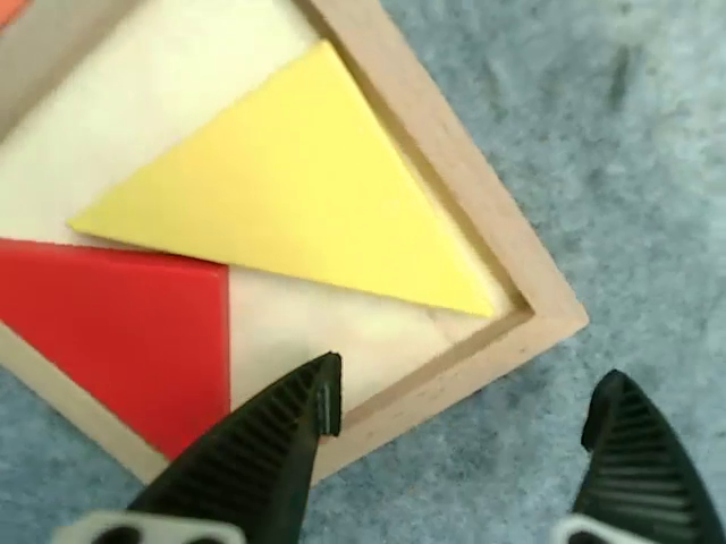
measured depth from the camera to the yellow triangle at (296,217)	118 mm.
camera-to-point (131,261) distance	121 mm.
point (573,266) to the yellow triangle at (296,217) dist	68 mm.
